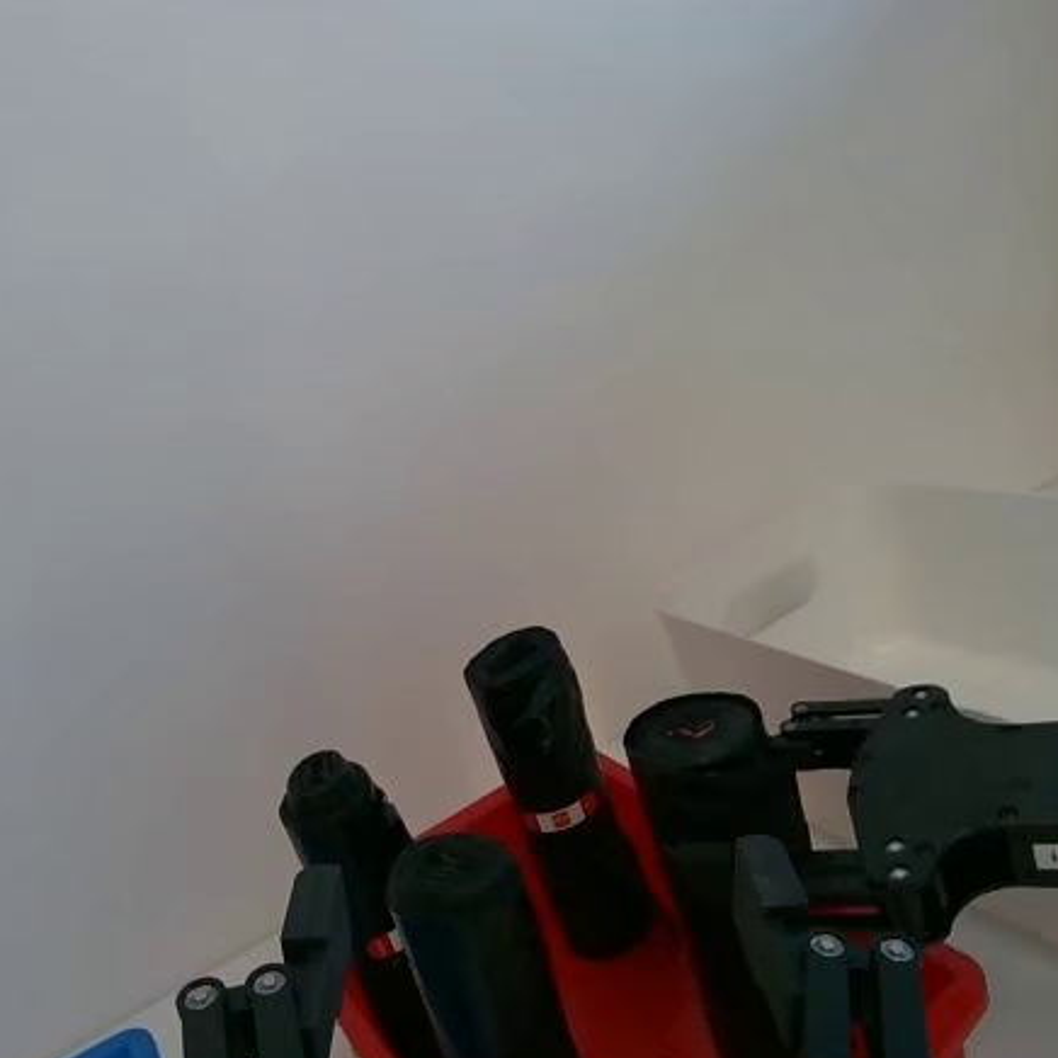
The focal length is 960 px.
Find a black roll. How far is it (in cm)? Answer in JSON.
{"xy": [462, 908], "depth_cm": 27.0}
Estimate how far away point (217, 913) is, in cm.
52.3
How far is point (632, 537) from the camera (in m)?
0.615
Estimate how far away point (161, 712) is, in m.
0.486
